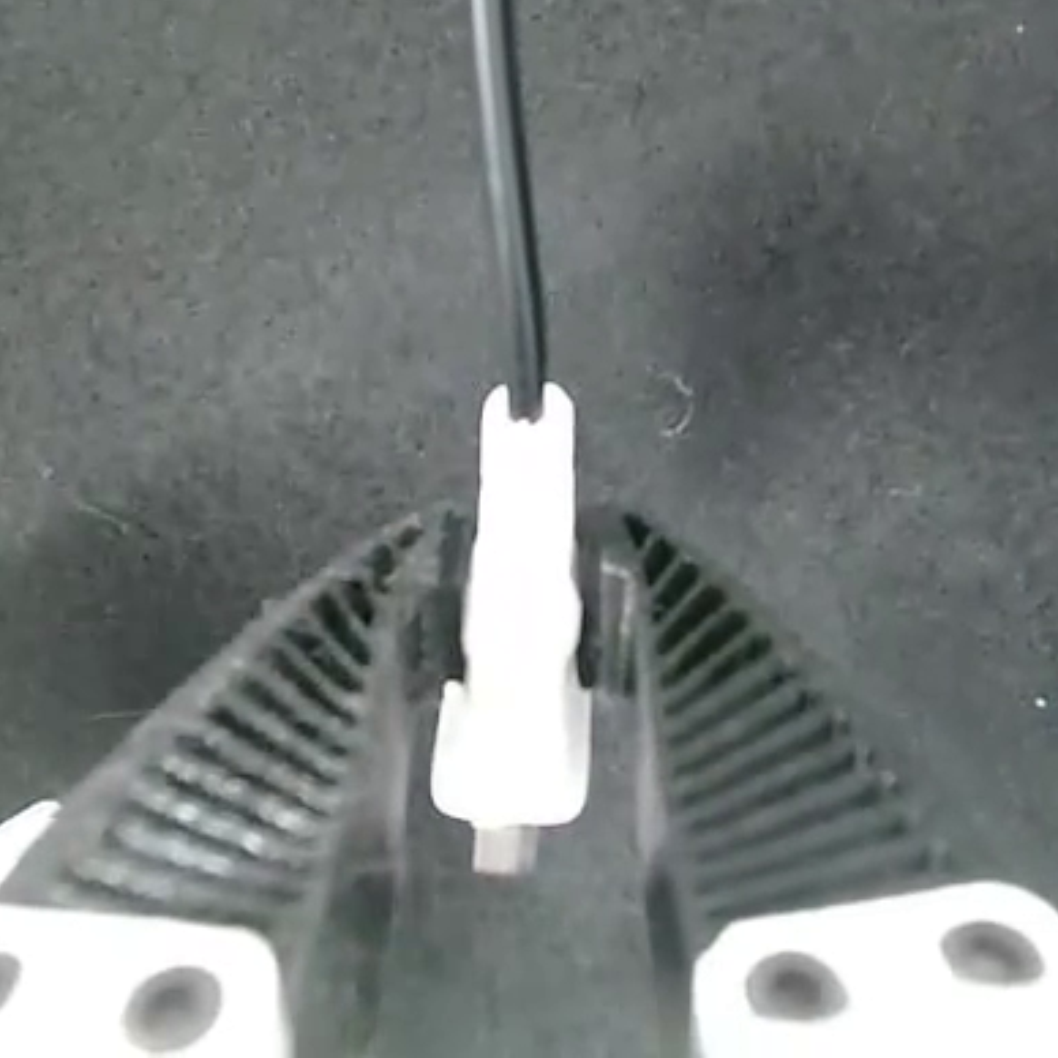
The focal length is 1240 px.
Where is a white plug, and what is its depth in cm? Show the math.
Pixel: (514, 723)
Edge pixels: (505, 871), (527, 422)
Apparent size = √((527 - 505)² + (871 - 422)²) = 450 px
Actual size ≈ 4.5 cm
Depth = focal length · actual size / apparent size = 1240 · 4.5 / 450 = 12.4 cm
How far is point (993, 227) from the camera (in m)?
0.16
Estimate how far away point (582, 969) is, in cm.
18.0
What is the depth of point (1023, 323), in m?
0.16
